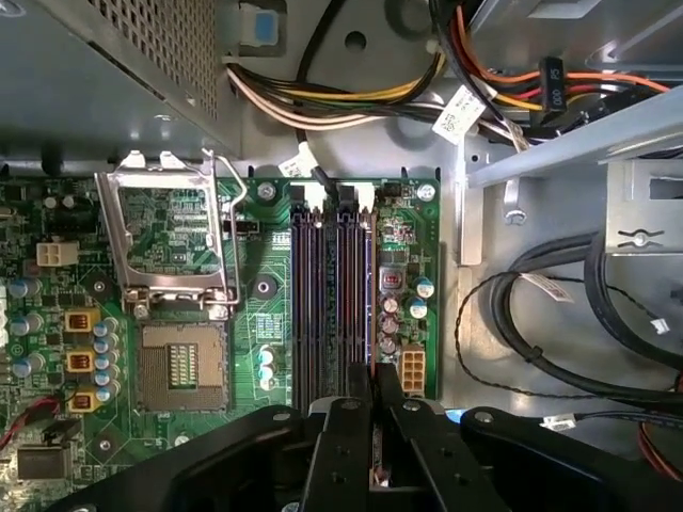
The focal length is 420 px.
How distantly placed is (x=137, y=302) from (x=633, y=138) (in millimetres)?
187

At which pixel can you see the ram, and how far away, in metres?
[368, 300], 0.185 metres

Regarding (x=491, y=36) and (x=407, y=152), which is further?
(x=407, y=152)

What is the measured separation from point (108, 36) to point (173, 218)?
4.56 inches

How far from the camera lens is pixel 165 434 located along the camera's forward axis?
0.641 ft

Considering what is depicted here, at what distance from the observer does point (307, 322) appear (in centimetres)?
18.9

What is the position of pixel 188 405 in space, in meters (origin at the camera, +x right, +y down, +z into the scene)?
(-0.071, 0.067, 0.193)

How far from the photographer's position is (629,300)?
0.208 meters

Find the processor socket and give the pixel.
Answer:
[183, 368]

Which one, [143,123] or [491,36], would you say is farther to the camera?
[491,36]

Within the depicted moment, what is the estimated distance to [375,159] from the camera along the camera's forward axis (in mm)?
198

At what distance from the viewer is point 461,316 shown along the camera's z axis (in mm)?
206

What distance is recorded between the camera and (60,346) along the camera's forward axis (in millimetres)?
191

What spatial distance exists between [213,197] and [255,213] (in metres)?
0.028

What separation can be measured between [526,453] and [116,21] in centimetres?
12.7

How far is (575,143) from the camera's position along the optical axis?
10.5 cm

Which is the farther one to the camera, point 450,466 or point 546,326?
point 546,326

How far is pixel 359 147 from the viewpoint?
198 mm

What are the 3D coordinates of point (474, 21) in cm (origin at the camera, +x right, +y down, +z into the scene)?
(4.6, -8.3, 14.5)
